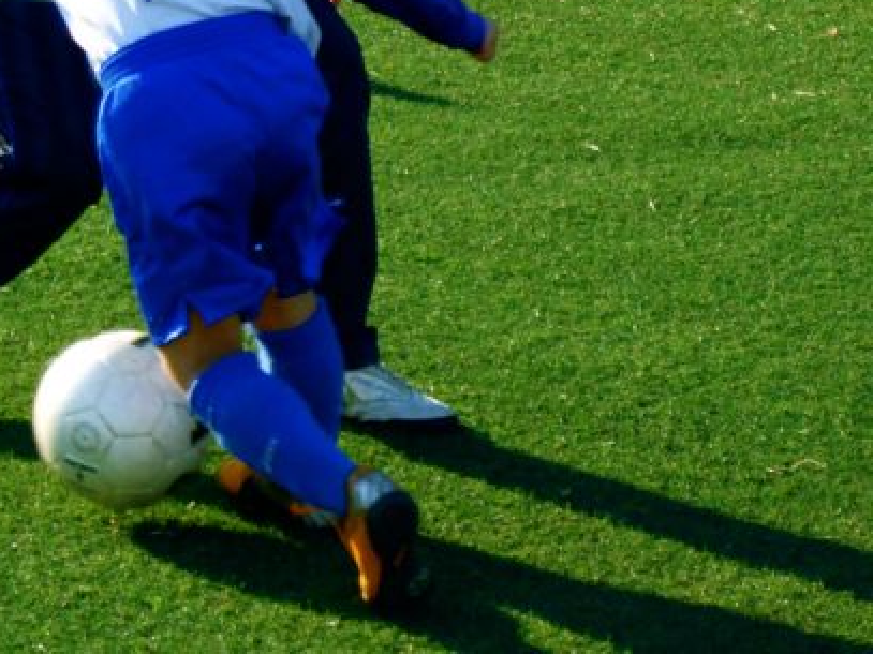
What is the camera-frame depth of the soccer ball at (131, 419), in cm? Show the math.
Edges: (62, 350), (156, 500)
Physical size across the line of sight ≈ 29.0 cm
Apparent size = √((156 − 62)² + (500 − 350)²) = 177 px
Focal length ≈ 4930 px
Distance = focal length × physical size ÷ apparent size = 4930 × 29.0 ÷ 177 = 807.7 cm
